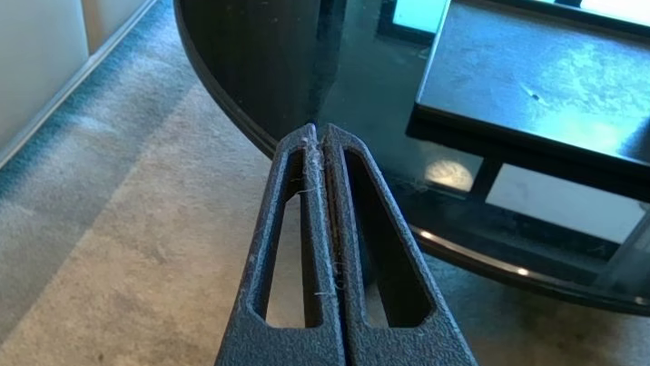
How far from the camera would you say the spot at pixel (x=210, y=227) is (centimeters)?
99.7
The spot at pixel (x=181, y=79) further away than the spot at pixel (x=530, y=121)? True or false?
True.
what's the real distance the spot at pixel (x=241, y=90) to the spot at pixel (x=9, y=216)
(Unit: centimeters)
63.2
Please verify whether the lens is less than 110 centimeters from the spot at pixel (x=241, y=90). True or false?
True.
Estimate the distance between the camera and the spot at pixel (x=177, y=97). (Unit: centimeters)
121.4
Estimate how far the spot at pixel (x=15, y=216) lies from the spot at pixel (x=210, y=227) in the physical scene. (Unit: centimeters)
33.6
